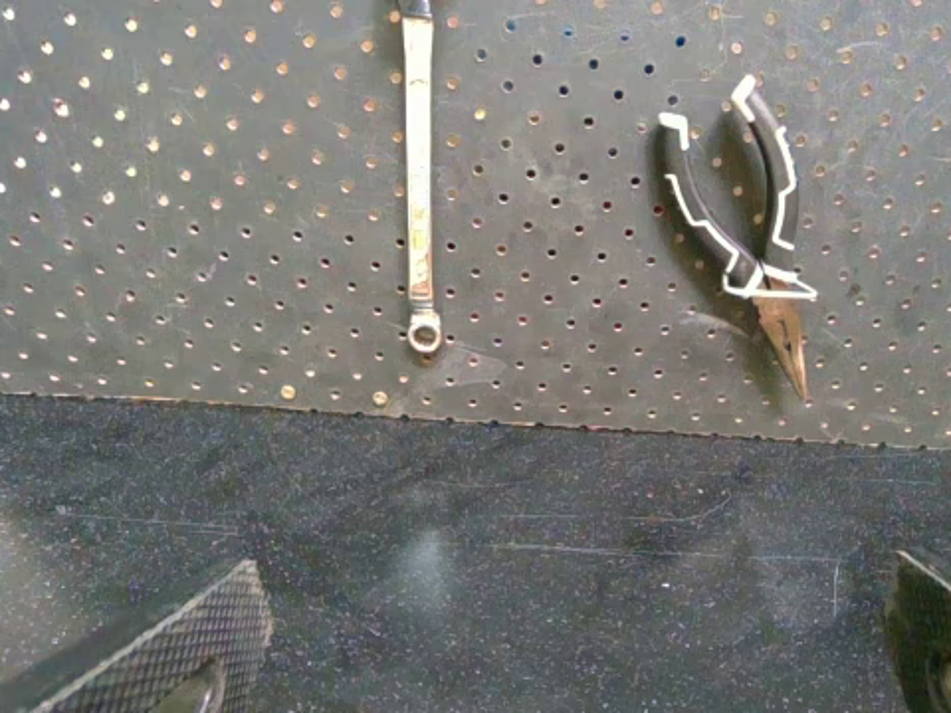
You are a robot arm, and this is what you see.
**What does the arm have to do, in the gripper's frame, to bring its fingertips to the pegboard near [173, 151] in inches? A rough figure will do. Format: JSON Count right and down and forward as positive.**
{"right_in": -8, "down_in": -1, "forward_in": 10}

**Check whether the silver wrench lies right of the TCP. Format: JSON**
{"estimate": false}

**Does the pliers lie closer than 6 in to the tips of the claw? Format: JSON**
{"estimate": false}

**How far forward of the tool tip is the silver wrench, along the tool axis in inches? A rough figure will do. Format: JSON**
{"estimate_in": 10}

